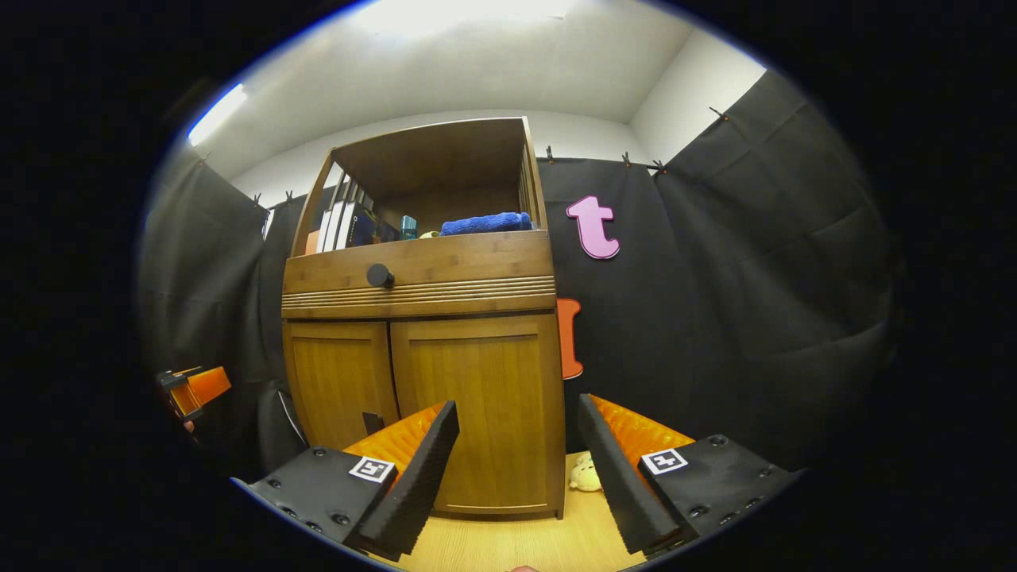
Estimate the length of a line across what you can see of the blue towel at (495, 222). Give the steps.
Real size ≈ 17.8 cm
Opposite edges: (442, 226), (531, 220)
Apparent size = √((531 - 442)² + (226 - 220)²) = 89 px
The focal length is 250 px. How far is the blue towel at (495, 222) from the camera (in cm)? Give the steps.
Depth = focal length × real size / apparent size = 250 × 17.8 / 89 = 50.0 cm
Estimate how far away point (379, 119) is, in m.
1.461
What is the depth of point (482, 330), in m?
0.405
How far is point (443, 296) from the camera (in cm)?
40.8
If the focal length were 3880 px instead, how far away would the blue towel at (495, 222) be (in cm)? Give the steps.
Depth = focal length × real size / apparent size = 3880 × 17.8 / 89 = 776.0 cm
